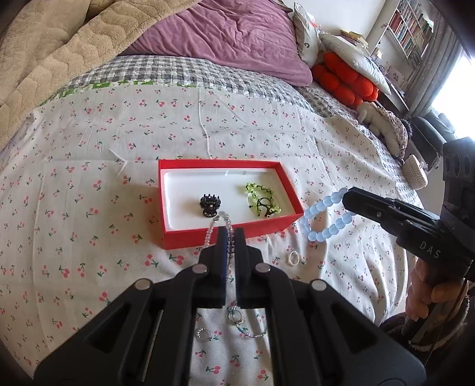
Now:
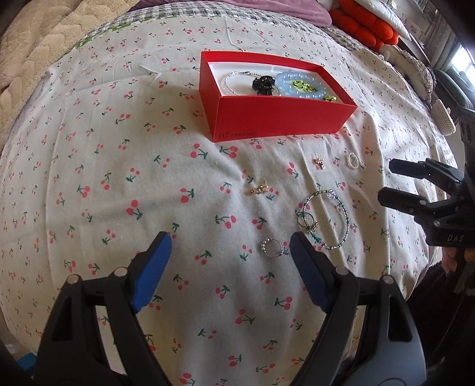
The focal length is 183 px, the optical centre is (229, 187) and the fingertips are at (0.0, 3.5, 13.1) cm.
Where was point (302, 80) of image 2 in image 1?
[256, 182]
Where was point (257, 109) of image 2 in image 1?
[198, 235]
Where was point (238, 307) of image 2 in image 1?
[179, 369]
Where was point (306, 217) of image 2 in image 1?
[235, 314]
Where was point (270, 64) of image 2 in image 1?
[225, 168]
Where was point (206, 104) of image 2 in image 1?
[160, 215]
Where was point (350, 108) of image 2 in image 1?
[295, 217]
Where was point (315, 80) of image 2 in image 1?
[270, 178]
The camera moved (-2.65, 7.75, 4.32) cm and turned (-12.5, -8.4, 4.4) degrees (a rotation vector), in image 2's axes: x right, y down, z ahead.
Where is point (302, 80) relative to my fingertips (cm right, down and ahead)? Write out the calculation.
Match in image 1: (256, 182)
Lens distortion: too large to triangulate
Depth by eye: about 19.6 cm
Right of the camera: about 9.5 cm
Down from the camera: about -13.9 cm
Offset = (right, down, depth) - fingertips = (9.5, -13.9, 19.6) - (0.0, 3.5, 13.1) = (9.5, -17.4, 6.5) cm
If I closed now, would that point be between the fingertips? no
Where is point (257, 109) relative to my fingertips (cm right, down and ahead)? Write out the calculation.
Match in image 1: (198, 235)
Lens distortion: too large to triangulate
Depth by eye: about 14.8 cm
Right of the camera: about 2.4 cm
Down from the camera: about -6.8 cm
Offset = (right, down, depth) - fingertips = (2.4, -6.8, 14.8) - (0.0, 3.5, 13.1) = (2.4, -10.3, 1.7) cm
If I closed now, would that point be between the fingertips? no
